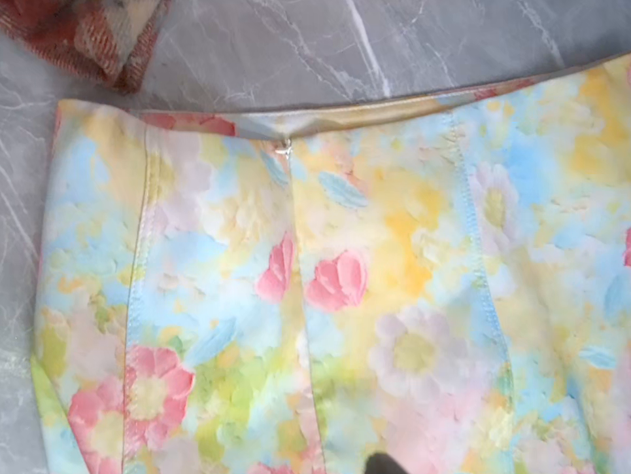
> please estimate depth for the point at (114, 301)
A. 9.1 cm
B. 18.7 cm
B
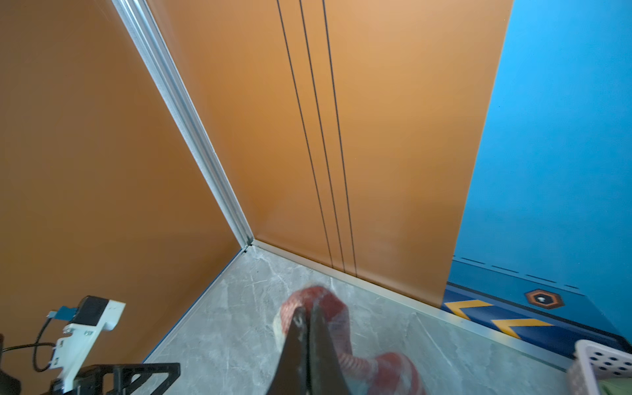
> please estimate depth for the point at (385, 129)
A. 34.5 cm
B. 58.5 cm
A
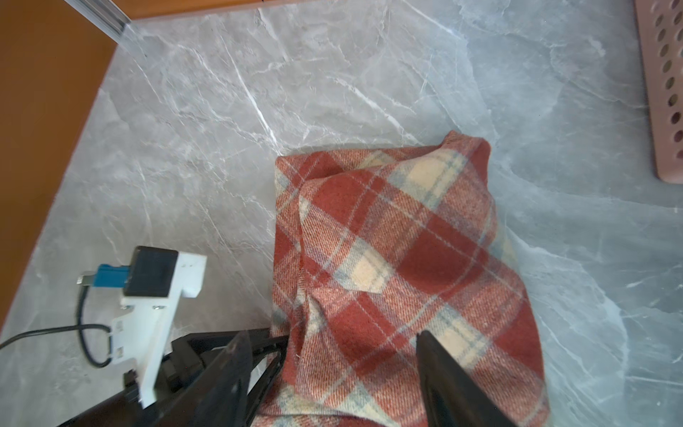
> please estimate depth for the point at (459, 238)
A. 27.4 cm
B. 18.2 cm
B
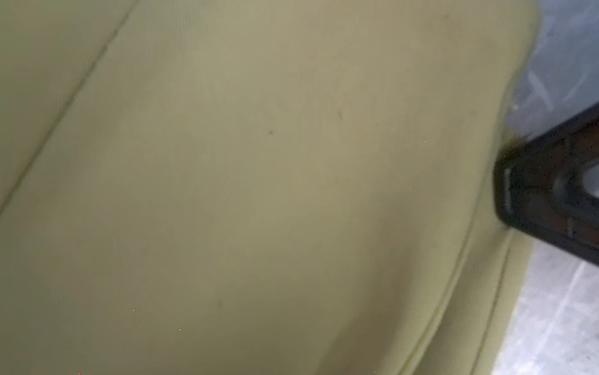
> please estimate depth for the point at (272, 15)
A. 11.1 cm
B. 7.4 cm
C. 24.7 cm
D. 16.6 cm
A
